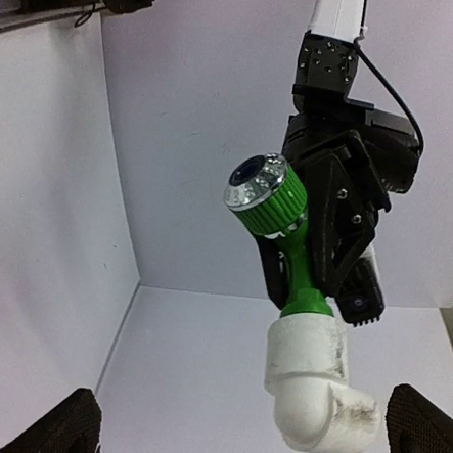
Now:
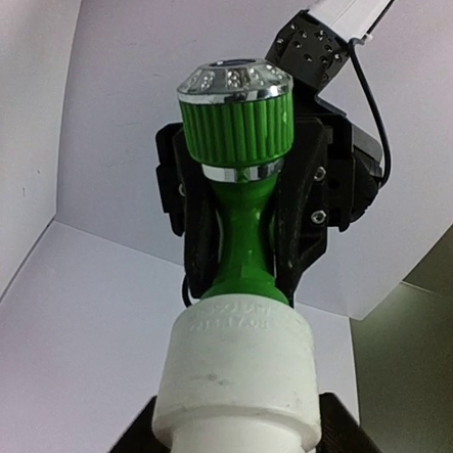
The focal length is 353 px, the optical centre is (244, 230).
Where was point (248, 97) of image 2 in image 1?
moved
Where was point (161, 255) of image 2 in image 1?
[242, 293]
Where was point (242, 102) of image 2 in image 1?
moved
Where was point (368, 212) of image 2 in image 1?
[426, 201]
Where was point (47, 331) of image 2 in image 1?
[155, 386]
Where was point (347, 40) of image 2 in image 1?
moved
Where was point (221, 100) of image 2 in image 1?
moved
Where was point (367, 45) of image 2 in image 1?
[370, 47]
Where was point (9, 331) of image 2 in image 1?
[119, 393]
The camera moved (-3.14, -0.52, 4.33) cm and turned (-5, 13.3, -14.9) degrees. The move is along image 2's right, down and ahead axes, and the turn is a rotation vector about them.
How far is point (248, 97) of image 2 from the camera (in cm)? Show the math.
Match in image 1: it moved, so can't triangulate
Depth ≈ 9.5 cm
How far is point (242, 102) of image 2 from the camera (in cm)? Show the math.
Match in image 1: it moved, so can't triangulate
Depth ≈ 9.5 cm
